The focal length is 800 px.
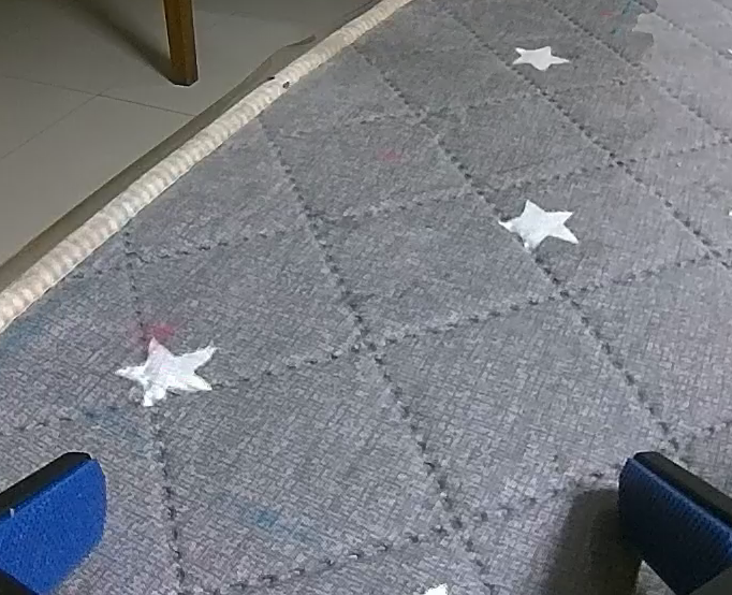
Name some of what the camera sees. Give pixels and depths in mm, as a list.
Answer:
- grey star-patterned table cover [575, 265]: 210 mm

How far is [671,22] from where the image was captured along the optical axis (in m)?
0.36

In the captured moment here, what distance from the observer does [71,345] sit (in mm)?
186

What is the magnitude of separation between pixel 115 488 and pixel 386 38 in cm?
23.8

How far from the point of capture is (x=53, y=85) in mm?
1799

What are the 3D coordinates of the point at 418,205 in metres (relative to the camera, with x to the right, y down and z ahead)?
(0.015, -0.027, 0.232)

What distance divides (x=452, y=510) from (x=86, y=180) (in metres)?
1.45

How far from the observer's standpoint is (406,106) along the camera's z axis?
0.920ft

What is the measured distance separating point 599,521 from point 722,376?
0.180ft

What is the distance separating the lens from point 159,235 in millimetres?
221

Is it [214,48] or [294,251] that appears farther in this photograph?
[214,48]

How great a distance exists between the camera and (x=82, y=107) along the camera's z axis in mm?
1699

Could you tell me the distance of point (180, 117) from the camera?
1643 mm

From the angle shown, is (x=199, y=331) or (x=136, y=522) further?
(x=199, y=331)

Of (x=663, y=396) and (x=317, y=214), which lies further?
(x=317, y=214)

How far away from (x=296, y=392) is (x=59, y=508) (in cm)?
6.8

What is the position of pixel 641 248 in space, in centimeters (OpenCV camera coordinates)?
(7.8, -1.3, 21.6)

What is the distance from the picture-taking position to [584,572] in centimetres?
14.0
